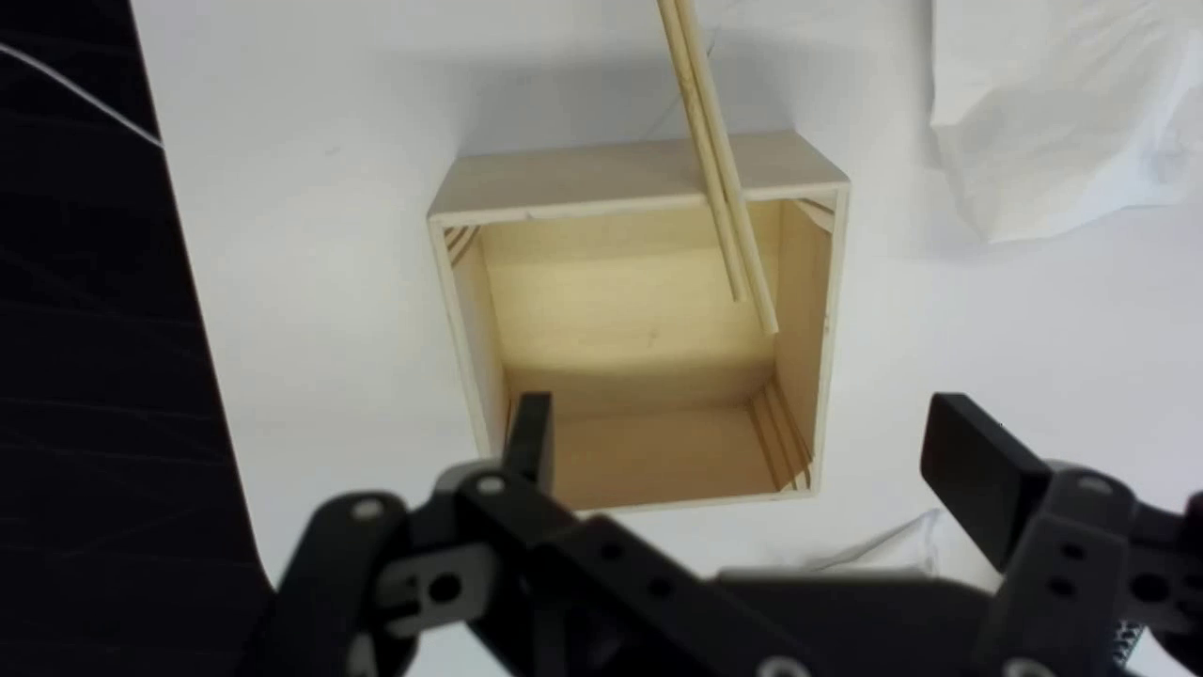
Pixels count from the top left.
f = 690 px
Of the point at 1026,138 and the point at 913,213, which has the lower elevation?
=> the point at 913,213
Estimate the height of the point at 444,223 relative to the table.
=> 0.061 m
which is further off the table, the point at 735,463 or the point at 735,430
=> the point at 735,463
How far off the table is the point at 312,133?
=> 0.000 m
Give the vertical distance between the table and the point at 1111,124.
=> 0.033 m
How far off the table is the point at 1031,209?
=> 0.033 m
